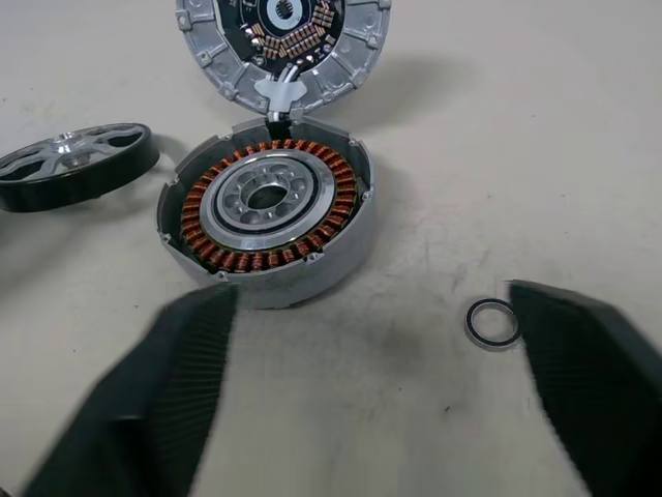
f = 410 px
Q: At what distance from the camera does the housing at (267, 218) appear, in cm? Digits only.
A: 16.9
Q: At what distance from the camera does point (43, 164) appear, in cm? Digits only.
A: 19.9
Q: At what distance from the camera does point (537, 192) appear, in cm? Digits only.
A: 18.0
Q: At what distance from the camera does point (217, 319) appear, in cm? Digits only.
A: 8.9
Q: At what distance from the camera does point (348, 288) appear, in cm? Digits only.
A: 16.9
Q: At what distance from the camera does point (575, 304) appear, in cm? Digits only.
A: 7.6
